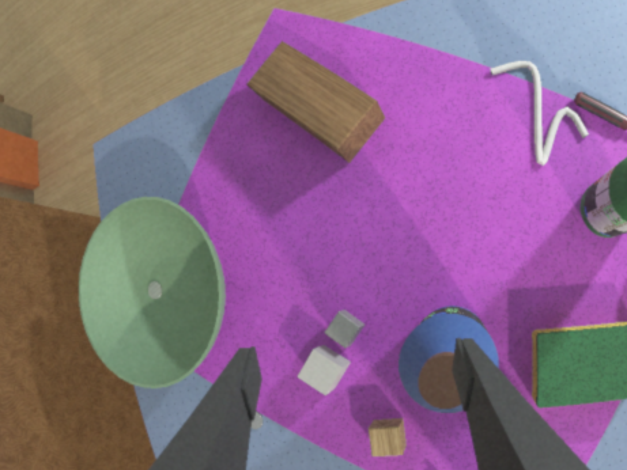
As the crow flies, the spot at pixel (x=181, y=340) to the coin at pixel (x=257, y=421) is 11.9 cm.
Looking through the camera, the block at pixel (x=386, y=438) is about 36.2 cm away.
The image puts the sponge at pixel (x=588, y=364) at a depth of 31.2 cm.
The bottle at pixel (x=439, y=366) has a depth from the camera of 22.2 cm.
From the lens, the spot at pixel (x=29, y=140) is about 156.9 cm away.
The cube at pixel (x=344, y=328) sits 38.9 cm from the camera.
